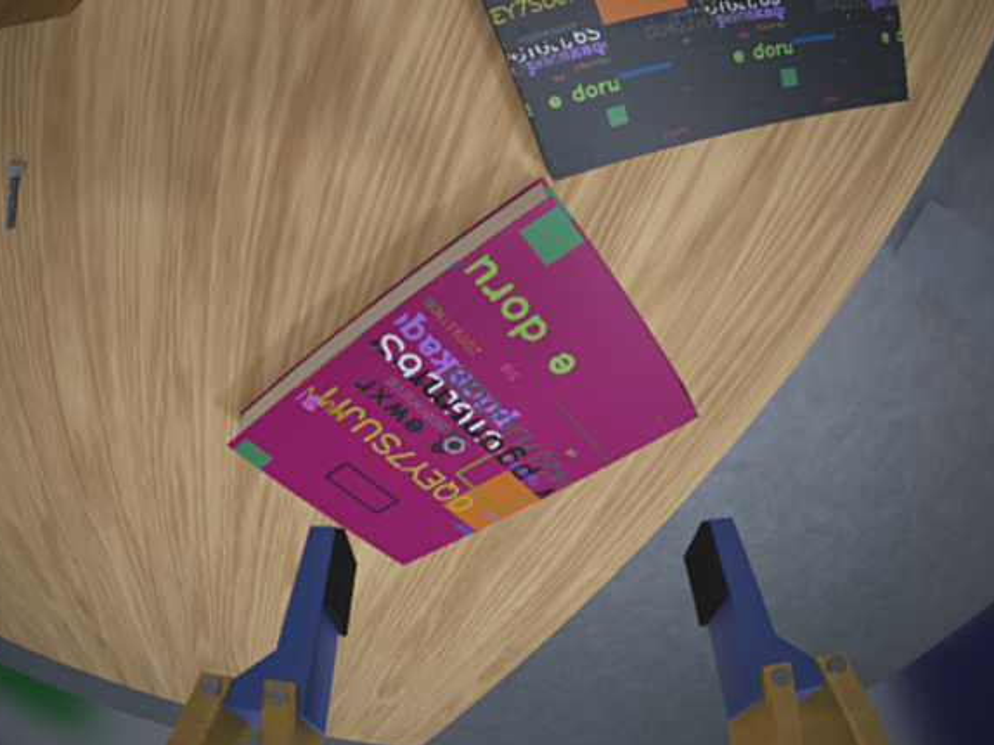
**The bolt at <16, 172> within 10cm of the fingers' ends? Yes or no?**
no

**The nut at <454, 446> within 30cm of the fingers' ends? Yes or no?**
yes

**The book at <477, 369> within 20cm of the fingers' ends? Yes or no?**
yes

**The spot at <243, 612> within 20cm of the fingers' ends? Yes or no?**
no

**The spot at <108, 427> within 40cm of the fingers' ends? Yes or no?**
yes

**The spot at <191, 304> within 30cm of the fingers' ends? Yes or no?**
yes

